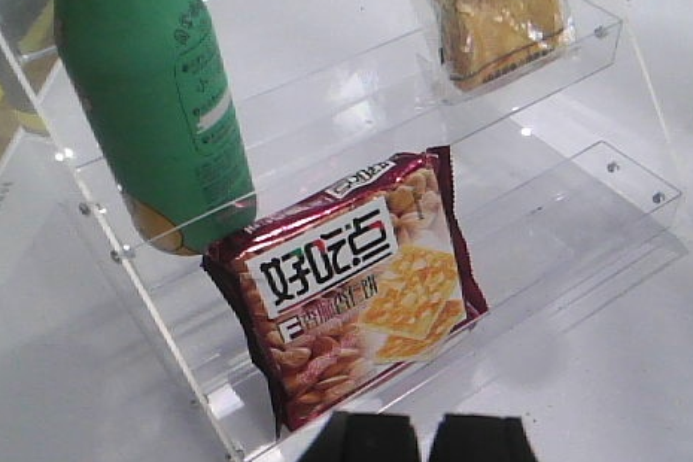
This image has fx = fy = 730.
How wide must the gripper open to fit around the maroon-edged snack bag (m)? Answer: 0.136 meters
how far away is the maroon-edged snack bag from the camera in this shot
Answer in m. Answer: 0.386 meters
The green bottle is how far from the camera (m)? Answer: 0.300 meters
